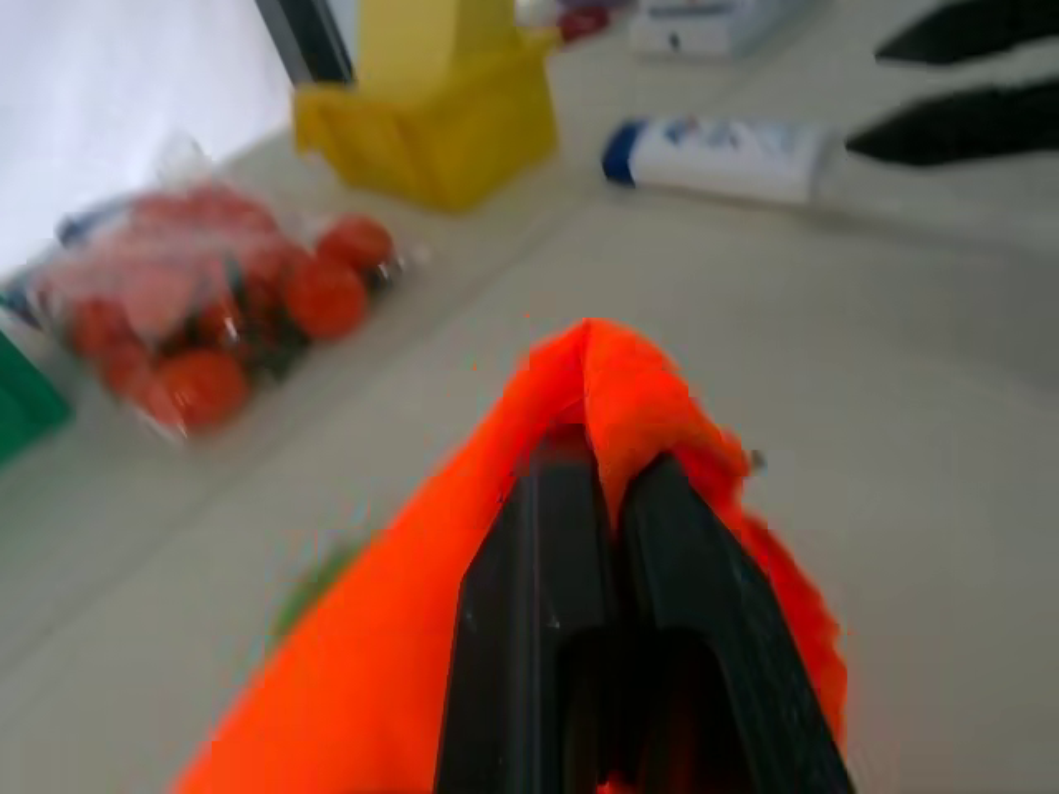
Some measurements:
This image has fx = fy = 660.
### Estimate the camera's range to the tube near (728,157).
The depth is 331 mm.

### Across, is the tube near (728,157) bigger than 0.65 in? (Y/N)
Y.

